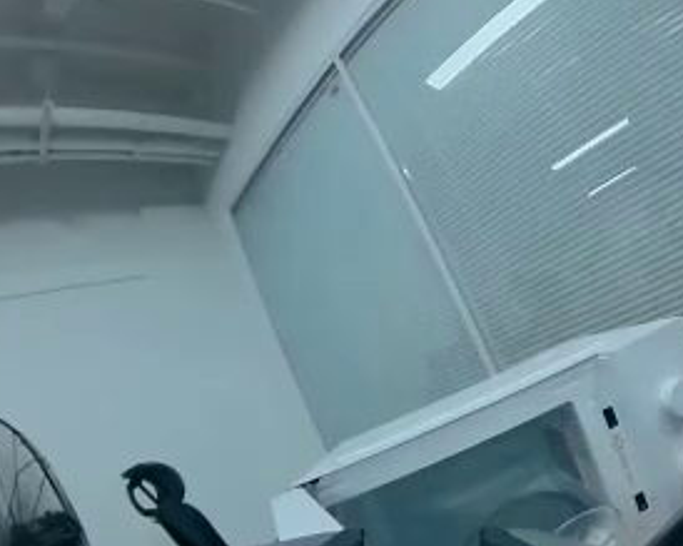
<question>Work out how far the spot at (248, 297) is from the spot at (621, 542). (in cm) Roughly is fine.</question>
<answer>197</answer>
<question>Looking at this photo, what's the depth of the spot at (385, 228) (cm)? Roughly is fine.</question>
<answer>139</answer>
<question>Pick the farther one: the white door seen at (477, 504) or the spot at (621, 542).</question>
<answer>white door seen at (477, 504)</answer>
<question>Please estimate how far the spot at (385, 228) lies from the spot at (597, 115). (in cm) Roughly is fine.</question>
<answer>78</answer>
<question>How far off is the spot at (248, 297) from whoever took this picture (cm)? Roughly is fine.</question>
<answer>205</answer>
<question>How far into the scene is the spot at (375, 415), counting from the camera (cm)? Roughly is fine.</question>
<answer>149</answer>
